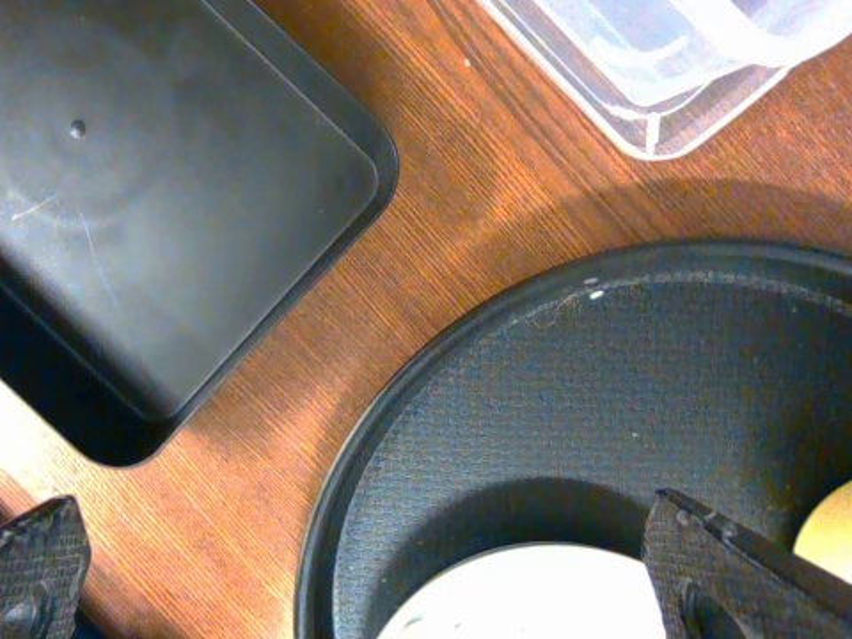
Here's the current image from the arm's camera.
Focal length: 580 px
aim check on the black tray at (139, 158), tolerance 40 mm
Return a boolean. False
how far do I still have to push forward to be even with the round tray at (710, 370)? Approx. 156 mm.
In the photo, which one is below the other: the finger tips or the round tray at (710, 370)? The finger tips.
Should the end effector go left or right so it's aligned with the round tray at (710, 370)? Right.
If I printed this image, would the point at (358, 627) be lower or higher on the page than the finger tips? Lower.
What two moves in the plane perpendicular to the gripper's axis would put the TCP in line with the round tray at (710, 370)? 156 mm to the right, 64 mm down.
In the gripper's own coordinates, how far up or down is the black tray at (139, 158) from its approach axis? 22 mm up.
